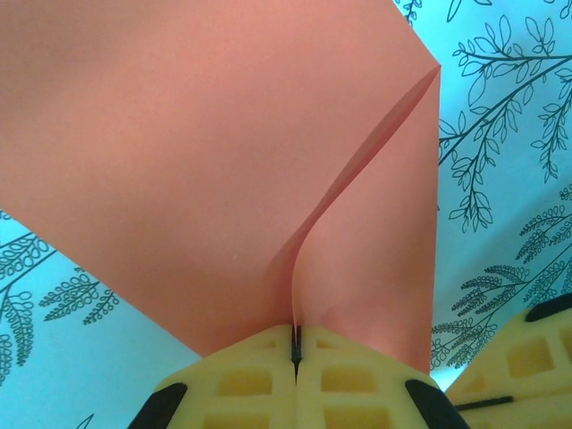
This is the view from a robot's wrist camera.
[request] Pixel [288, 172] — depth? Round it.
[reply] 9 cm
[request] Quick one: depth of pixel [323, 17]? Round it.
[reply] 8 cm
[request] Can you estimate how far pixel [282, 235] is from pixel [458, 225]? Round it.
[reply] 5 cm
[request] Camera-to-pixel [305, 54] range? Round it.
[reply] 8 cm
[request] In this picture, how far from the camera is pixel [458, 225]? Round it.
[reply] 10 cm
